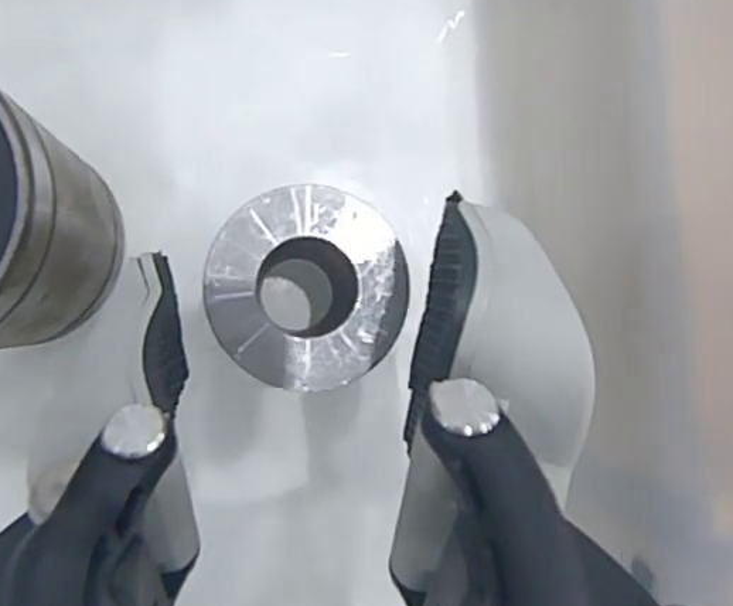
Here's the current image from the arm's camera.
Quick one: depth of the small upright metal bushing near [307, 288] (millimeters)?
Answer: Its depth is about 123 millimetres.
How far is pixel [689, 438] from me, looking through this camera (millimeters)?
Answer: Looks like 115 millimetres.
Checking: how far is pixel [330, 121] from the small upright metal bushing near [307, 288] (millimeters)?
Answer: That's roughly 70 millimetres.
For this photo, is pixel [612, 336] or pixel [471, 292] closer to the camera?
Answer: The closer one is pixel [471, 292].
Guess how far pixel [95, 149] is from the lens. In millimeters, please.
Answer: 168 millimetres or so.
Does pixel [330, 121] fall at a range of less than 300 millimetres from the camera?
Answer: Yes
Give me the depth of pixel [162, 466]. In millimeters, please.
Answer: 85 millimetres.
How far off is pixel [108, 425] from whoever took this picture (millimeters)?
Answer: I'd estimate 89 millimetres.
